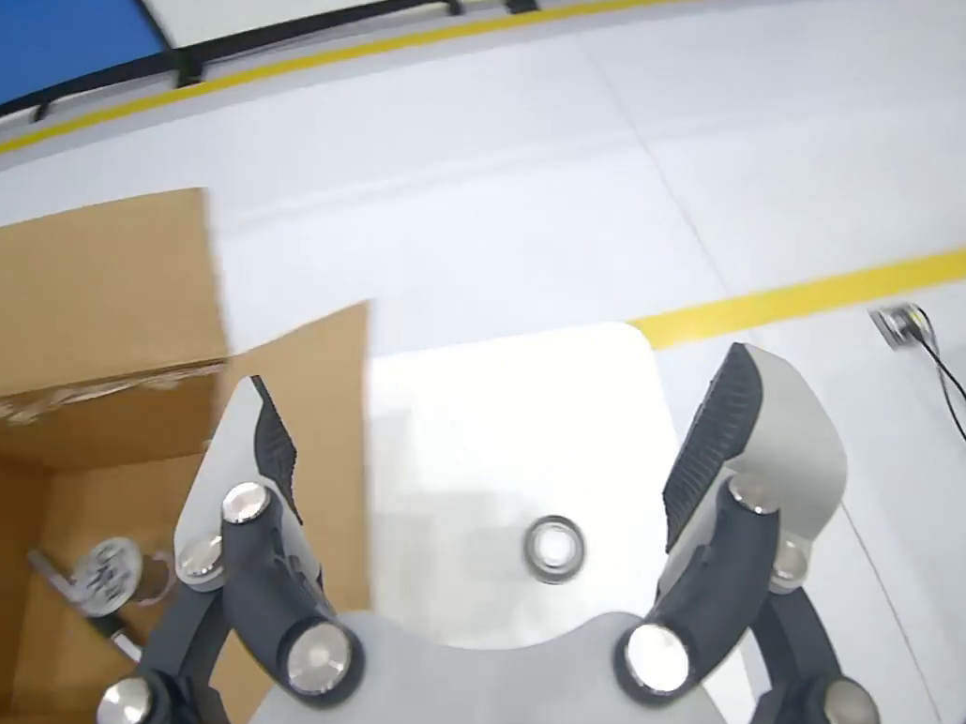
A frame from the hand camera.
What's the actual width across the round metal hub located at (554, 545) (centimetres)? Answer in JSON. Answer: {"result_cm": 5.1}
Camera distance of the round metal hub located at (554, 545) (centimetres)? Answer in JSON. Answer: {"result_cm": 38.9}
